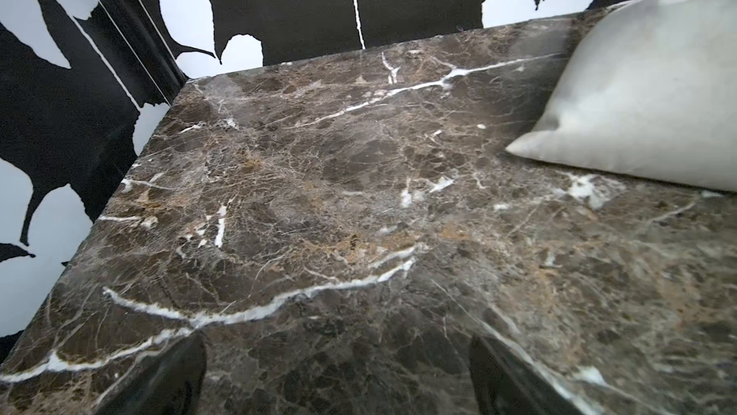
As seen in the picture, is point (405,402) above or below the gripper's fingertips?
Below.
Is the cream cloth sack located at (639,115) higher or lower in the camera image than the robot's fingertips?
Higher.
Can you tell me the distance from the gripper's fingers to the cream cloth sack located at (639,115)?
190mm.
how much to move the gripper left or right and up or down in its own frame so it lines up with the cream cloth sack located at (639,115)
Right: 161mm, up: 57mm.
